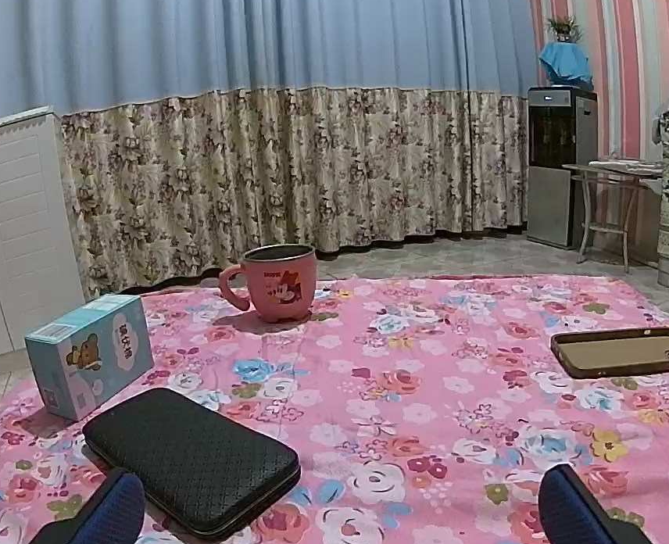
What is the depth value of point (514, 118)? Report lengths in cm. No need to be exact. Answer: 301 cm.
Of point (489, 1) and point (287, 368), which is a longer way from the camera? Answer: Point (489, 1).
Compute the depth of point (243, 498) in camera coordinates. Report lengths in cm. No need to be exact. Answer: 23 cm.
Along the viewing direction, how far away is point (431, 69)? Report lengths in cm. No need to be exact. Answer: 275 cm.
